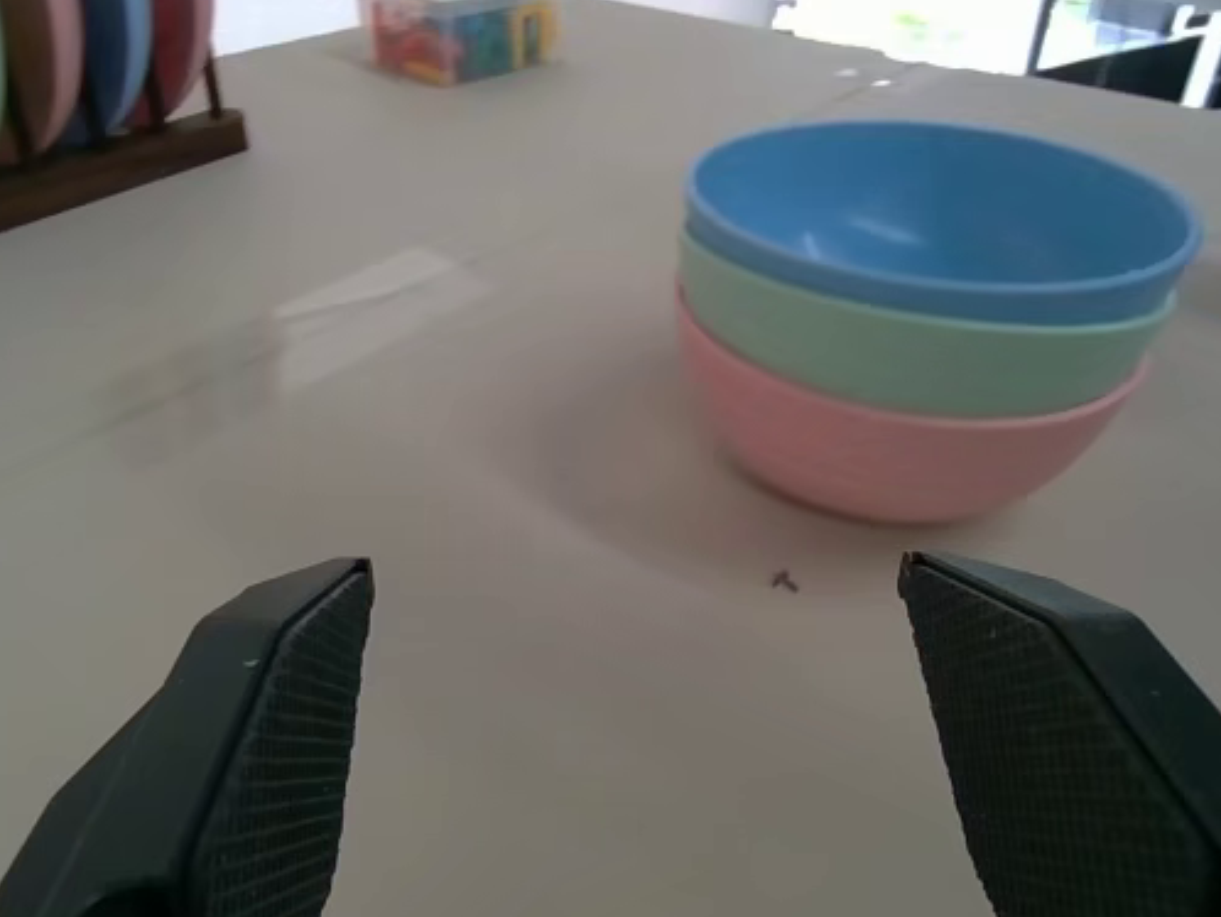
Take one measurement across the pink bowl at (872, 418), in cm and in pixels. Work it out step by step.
Real span: about 9.9 cm
Edges: (698, 391), (1081, 452)
Span in pixels = sqrt((1081 - 698)^2 + (452 - 391)^2) = 388 px
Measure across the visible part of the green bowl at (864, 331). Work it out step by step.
Real span: about 10.8 cm
Edges: (690, 309), (1133, 367)
Span in pixels = sqrt((1133 - 690)^2 + (367 - 309)^2) = 447 px
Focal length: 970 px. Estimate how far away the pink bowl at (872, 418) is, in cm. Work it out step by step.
Distance from the camera = focal length * real span / span in pixels = 970 * 9.9 / 388 = 24.8 cm
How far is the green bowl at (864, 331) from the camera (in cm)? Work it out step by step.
Distance from the camera = focal length * real span / span in pixels = 970 * 10.8 / 447 = 23.4 cm
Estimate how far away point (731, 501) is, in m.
0.291
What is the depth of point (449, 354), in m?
0.369
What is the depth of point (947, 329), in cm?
21.8
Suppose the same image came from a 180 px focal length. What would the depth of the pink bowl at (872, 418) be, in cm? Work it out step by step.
Distance from the camera = focal length * real span / span in pixels = 180 * 9.9 / 388 = 4.6 cm
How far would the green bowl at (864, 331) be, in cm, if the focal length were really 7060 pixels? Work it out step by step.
Distance from the camera = focal length * real span / span in pixels = 7060 * 10.8 / 447 = 170.6 cm
